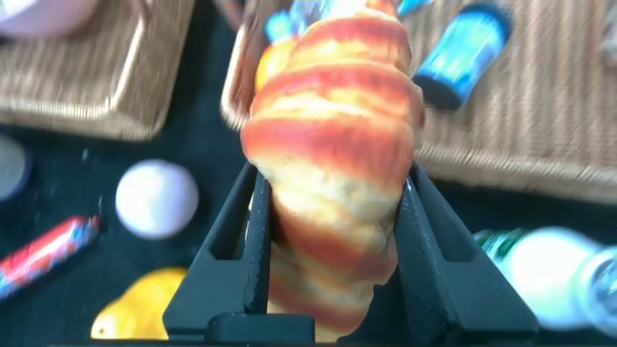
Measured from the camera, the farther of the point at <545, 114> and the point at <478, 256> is the point at <545, 114>.
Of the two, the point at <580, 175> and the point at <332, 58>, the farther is the point at <580, 175>.
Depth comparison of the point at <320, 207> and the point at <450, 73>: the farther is the point at <450, 73>.
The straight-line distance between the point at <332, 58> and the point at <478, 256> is 2.8 inches.
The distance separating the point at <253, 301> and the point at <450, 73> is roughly 9.5 inches.
